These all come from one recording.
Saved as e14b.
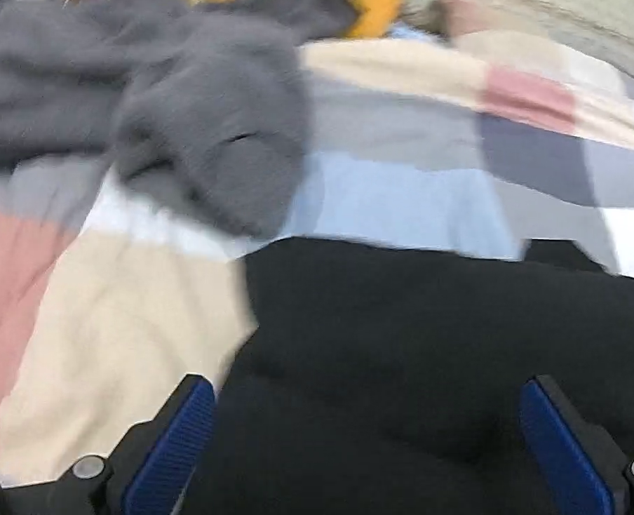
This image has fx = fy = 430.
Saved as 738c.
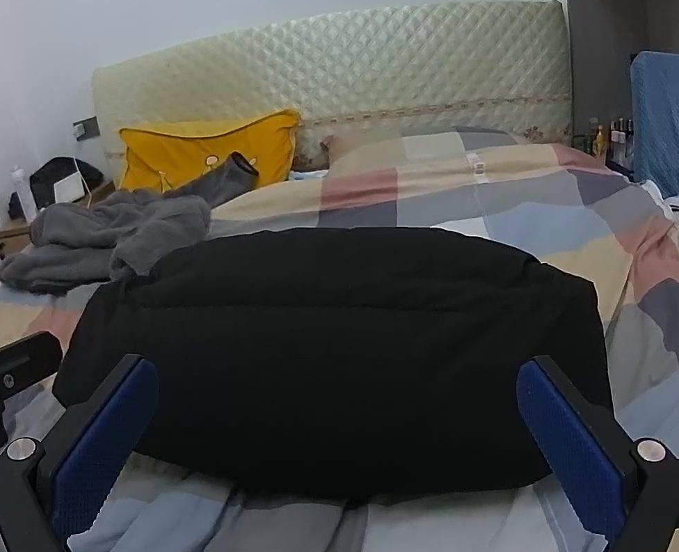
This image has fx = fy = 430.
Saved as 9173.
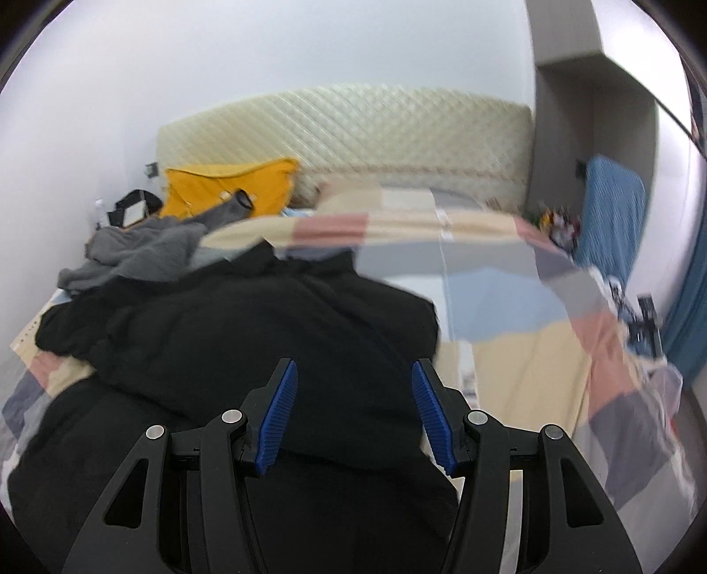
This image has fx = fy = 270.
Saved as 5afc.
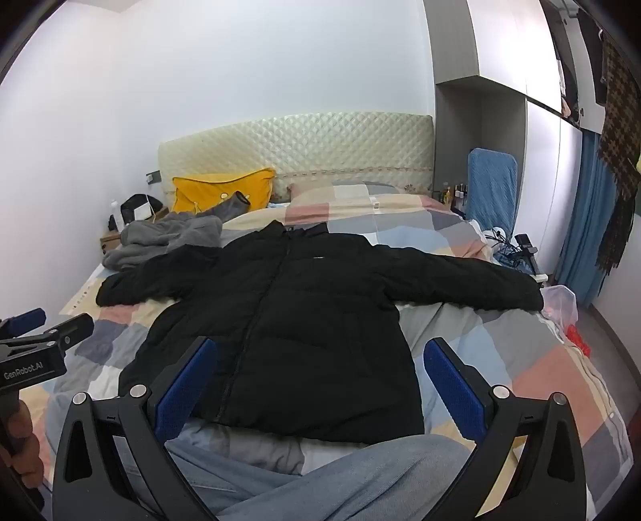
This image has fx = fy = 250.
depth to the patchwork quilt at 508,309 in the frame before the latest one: 0.421 m.
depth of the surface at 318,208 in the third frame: 0.861 m.
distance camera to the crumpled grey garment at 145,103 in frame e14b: 0.357 m.
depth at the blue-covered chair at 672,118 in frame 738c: 0.863 m.
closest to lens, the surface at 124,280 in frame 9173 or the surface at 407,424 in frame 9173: The surface at 407,424 in frame 9173.
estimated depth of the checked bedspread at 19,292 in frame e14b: 0.302 m.
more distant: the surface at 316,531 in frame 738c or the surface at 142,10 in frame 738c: The surface at 142,10 in frame 738c.
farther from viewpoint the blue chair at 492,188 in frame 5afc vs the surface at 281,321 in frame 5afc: The blue chair at 492,188 in frame 5afc.
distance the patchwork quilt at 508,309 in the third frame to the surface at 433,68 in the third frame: 0.993 m.
